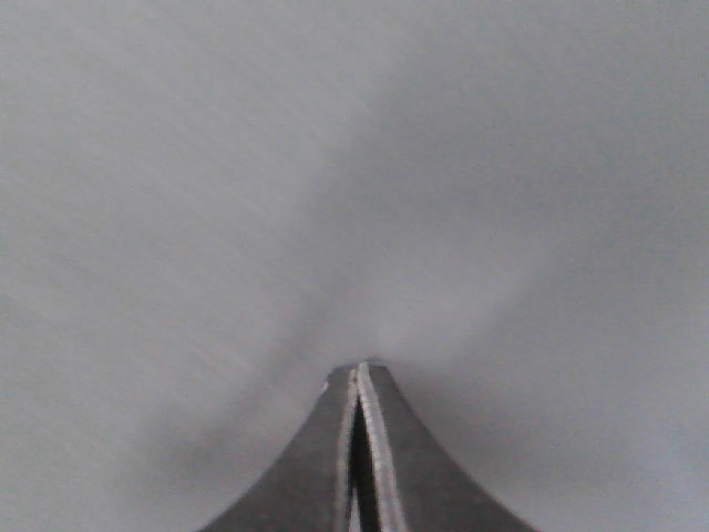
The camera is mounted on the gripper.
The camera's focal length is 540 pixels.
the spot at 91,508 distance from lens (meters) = 0.109
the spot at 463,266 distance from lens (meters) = 0.114
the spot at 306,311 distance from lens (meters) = 0.110
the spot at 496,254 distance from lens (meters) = 0.114
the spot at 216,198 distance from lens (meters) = 0.102
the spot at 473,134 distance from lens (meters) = 0.109
